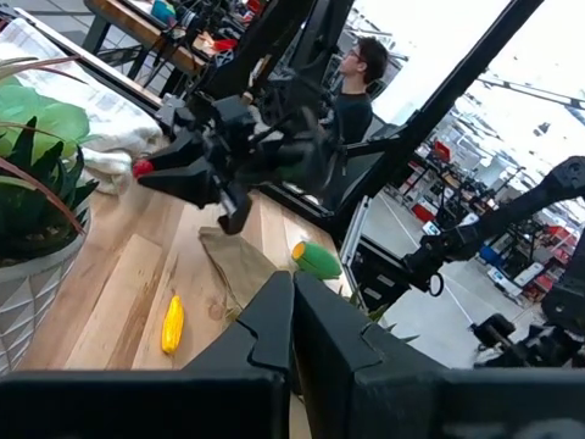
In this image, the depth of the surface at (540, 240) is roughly 413 cm.
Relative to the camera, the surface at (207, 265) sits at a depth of 46 cm.
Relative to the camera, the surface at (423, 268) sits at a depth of 90 cm.
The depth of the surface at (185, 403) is 3 cm.
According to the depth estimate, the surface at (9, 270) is 14 cm from the camera.
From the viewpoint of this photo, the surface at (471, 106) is 428 cm away.
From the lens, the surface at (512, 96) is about 402 cm away.
